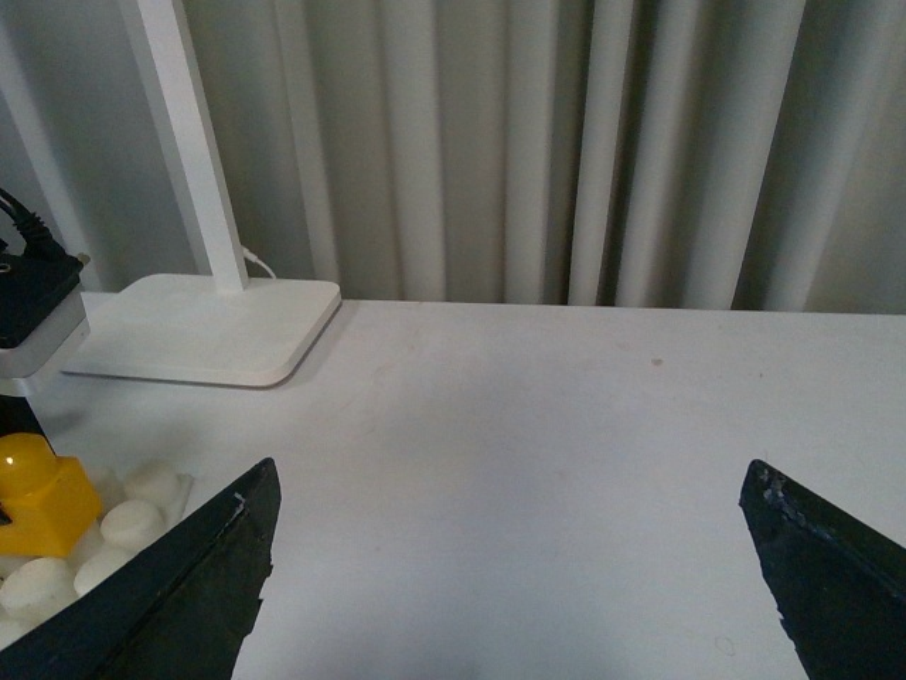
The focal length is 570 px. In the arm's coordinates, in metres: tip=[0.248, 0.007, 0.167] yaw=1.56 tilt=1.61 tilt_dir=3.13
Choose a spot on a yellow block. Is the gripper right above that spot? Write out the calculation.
Yellow block: at (48, 496)
Spot straight below the gripper: below the image
Gap right in the image ≈ -0.199 m
Gap up in the image ≈ 0.118 m
Image right, in the arm's axes = (cos(yaw), sin(yaw)) = (cos(1.56), sin(1.56)) = (0.011, 1.000)
Image up, in the arm's axes = (-sin(yaw), cos(yaw)) = (-1.000, 0.011)
Move = gap right × image right + gap up × image up = -0.199 × (0.011, 1.000) + 0.118 × (-1.000, 0.011) = (-0.120, -0.198) m
Target = tip + move = (0.248, 0.007) + (-0.120, -0.198) = (0.128, -0.191) m
Distance to move = √((-0.120)² + (-0.198)²) = 0.232 m
Lined up (within 0.02 m)? 0.232 ≥ 0.02, so no
